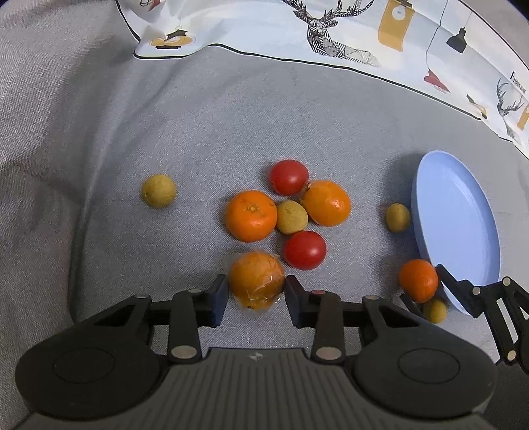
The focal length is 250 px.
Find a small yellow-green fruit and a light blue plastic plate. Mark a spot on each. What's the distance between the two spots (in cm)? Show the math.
Small yellow-green fruit: at (292, 217), depth ≈ 18.7 cm
Light blue plastic plate: at (463, 215), depth ≈ 24.2 cm
Difference across the image ≈ 24.7 cm
Depth difference = 24.2 − 18.7 = 5.5 cm
Distance = √(difference across the image² + depth difference²) = √(24.7² + 5.5²) = 25.3 cm
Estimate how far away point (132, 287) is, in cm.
17.1
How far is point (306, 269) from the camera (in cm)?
18.3
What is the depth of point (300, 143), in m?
0.233
